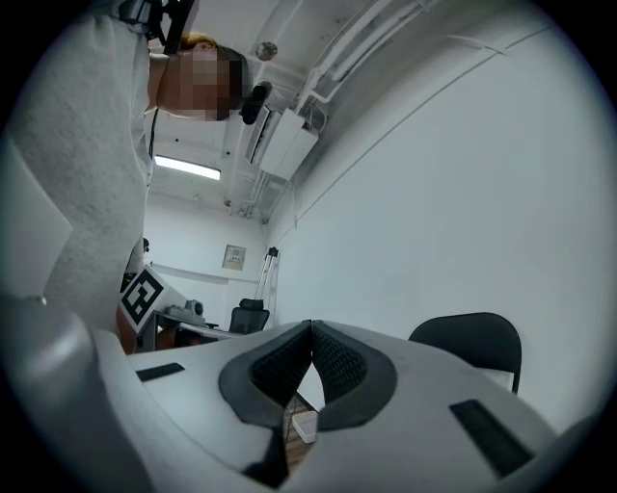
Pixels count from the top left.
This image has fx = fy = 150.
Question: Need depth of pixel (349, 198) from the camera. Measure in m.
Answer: 1.109

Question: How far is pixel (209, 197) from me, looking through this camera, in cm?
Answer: 282.1

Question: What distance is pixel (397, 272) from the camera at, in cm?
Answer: 65.3

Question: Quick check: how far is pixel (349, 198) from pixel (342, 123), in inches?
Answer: 46.3

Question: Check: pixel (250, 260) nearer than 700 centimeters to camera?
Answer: Yes.

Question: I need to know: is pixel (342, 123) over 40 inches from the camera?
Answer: Yes.

